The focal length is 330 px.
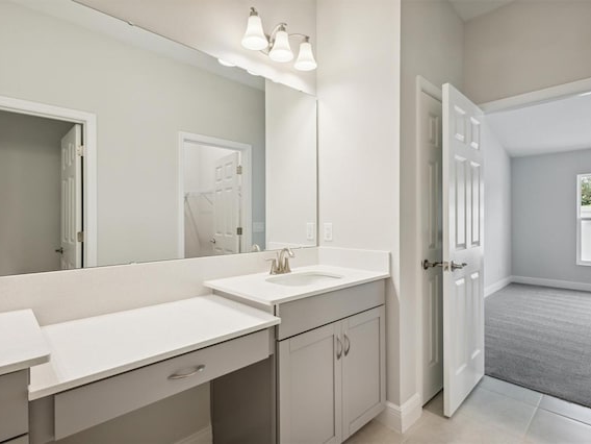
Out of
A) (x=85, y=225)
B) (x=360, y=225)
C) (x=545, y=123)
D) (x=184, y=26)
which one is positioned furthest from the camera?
(x=545, y=123)

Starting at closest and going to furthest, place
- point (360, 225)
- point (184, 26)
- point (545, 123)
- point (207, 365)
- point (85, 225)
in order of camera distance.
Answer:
point (207, 365)
point (85, 225)
point (184, 26)
point (360, 225)
point (545, 123)

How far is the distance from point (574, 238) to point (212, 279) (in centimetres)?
637

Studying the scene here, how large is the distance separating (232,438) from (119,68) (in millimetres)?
1745

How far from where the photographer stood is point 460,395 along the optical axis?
2125 millimetres

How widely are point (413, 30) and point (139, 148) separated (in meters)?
1.72

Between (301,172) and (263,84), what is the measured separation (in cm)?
61

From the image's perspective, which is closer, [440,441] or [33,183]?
[33,183]

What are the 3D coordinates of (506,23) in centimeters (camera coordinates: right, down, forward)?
(154, -145, 243)

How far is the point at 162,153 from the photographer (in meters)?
1.57

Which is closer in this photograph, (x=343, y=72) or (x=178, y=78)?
(x=178, y=78)

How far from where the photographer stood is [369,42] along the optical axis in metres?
2.01

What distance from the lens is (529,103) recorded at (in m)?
2.35

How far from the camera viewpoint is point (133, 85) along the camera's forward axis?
4.83 ft

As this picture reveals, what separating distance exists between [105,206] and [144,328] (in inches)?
22.1

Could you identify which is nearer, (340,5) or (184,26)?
(184,26)

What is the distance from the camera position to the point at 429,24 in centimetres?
217

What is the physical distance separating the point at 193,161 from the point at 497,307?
4.52 m

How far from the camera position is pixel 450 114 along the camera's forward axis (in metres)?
1.99

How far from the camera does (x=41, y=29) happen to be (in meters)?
1.22

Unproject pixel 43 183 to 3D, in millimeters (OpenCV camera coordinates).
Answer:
(-970, -146, 1248)

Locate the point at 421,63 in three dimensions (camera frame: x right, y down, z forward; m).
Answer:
(0.79, -1.00, 2.09)

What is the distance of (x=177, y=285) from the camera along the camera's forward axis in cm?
159
